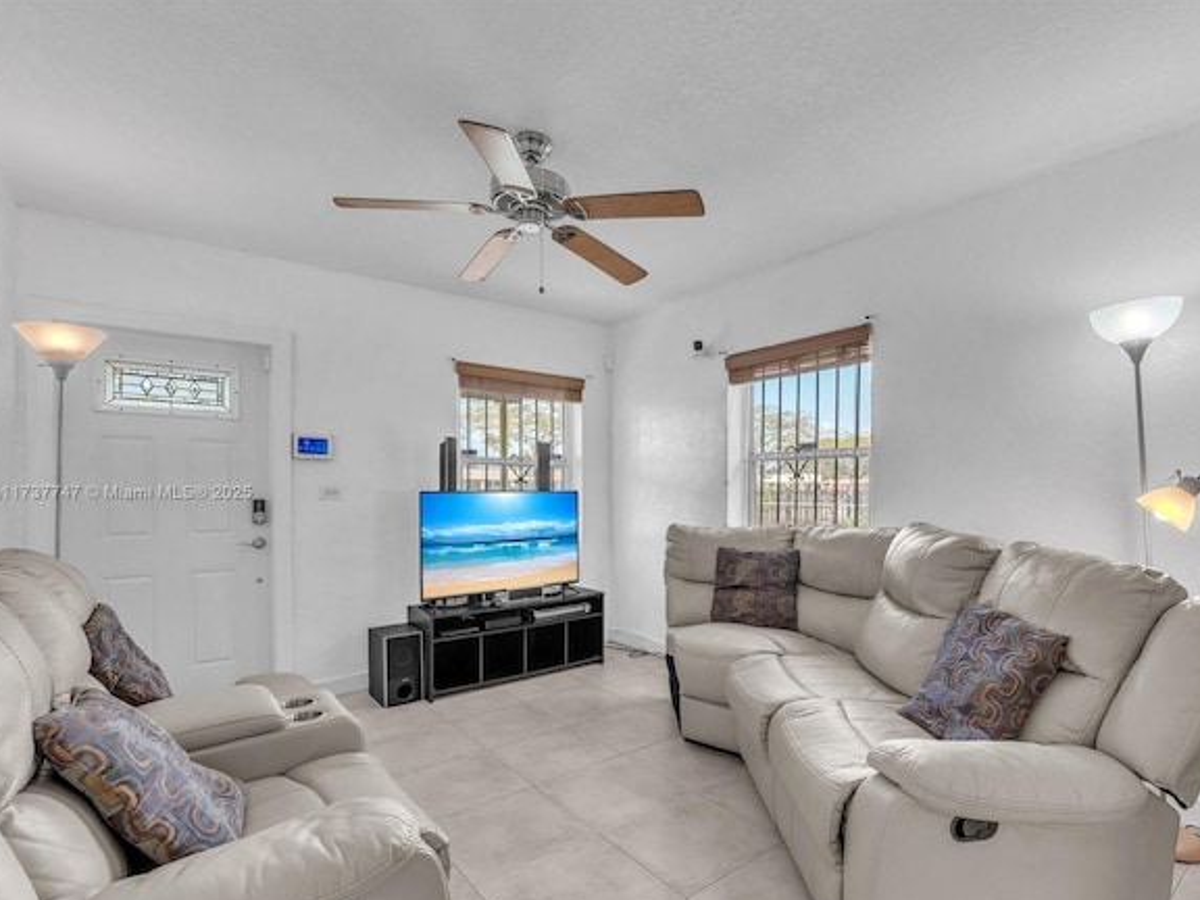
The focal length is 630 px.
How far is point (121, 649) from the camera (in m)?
1.885
